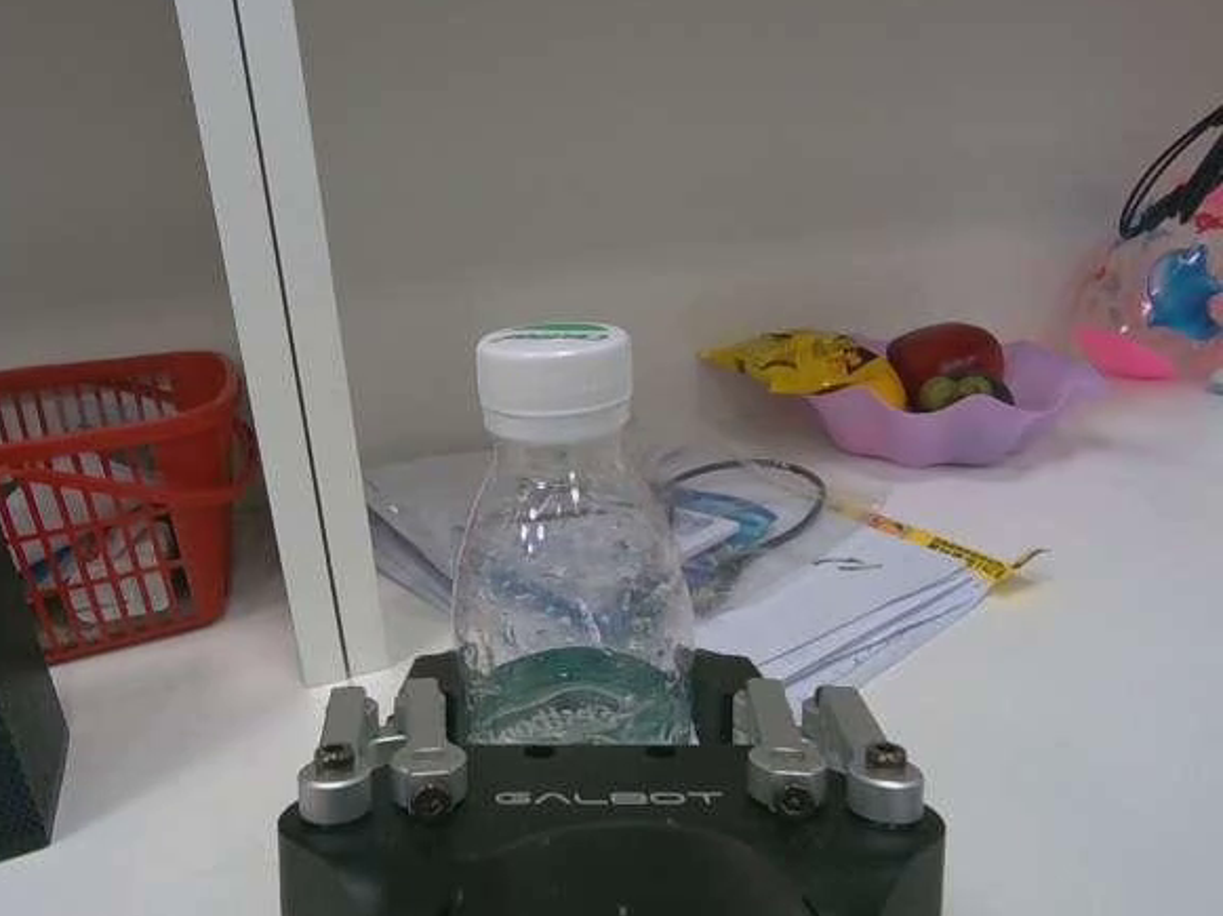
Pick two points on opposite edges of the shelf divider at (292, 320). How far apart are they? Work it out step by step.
True size ≈ 3.7 cm
Edge pixels: (237, 331), (338, 312)
Apparent size = √((338 - 237)² + (331 - 312)²) = 103 px
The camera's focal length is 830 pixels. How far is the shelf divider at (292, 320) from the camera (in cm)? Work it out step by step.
Distance = focal length · true size / apparent size = 830 · 3.7 / 103 = 29.8 cm
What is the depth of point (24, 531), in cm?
35.6
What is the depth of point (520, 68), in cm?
52.3
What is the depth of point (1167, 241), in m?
0.66
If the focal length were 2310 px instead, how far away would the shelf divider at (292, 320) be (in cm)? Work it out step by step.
Distance = focal length · true size / apparent size = 2310 · 3.7 / 103 = 83.0 cm
